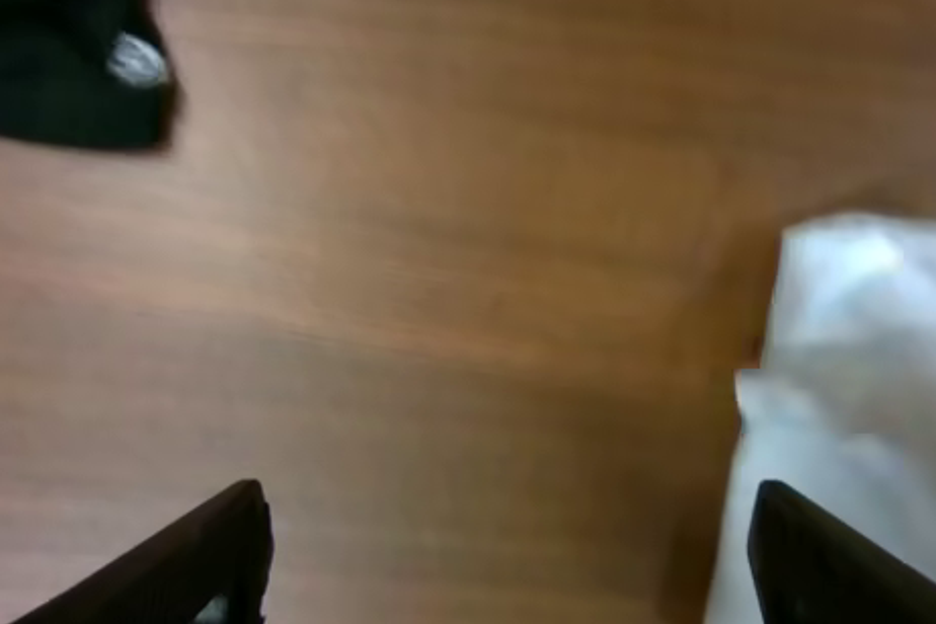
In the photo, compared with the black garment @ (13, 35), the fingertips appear lower.
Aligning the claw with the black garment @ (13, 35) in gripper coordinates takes 0.17 metres left and 0.05 metres up.
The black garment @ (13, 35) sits 0.25 metres from the gripper's fingertips.
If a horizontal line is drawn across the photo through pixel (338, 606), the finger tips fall above it.
